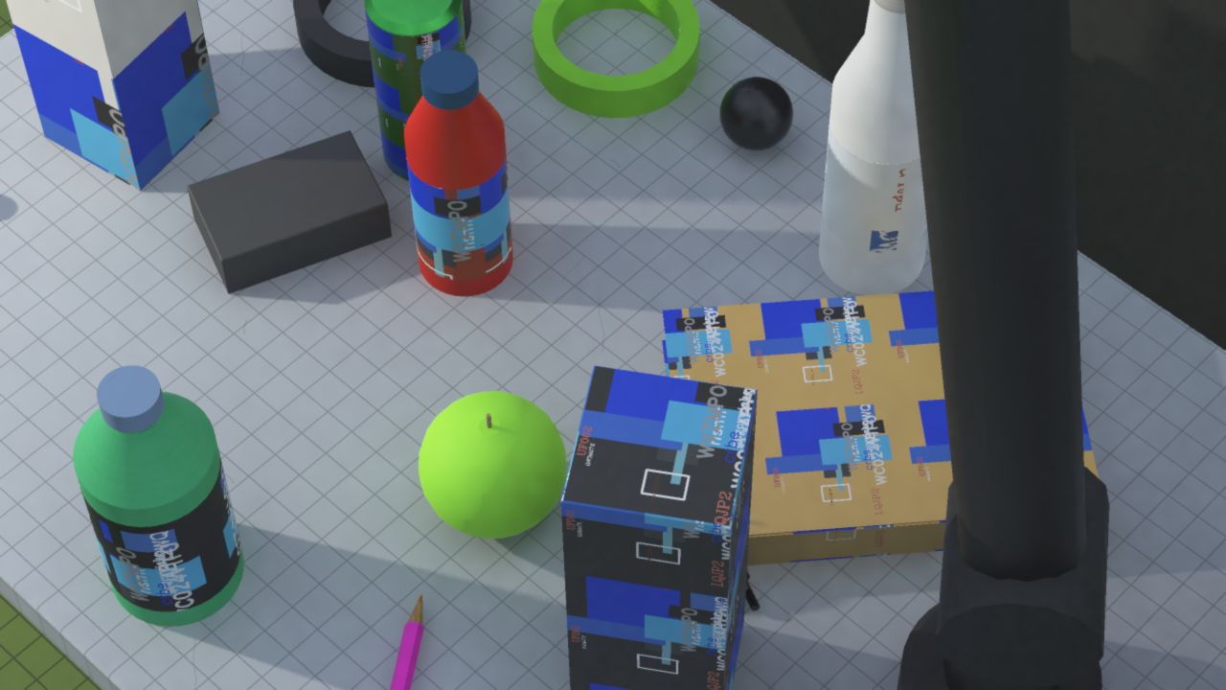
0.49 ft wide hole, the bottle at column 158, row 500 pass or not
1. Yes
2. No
1.
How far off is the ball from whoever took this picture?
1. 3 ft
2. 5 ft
2.
